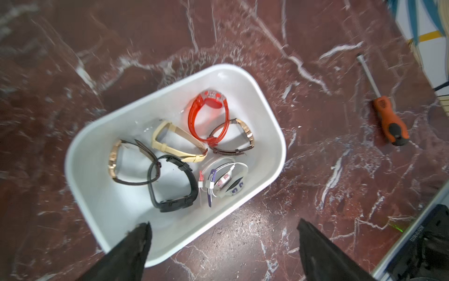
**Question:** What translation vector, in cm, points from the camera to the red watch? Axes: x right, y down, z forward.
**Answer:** (-1.9, -5.8, 23.2)

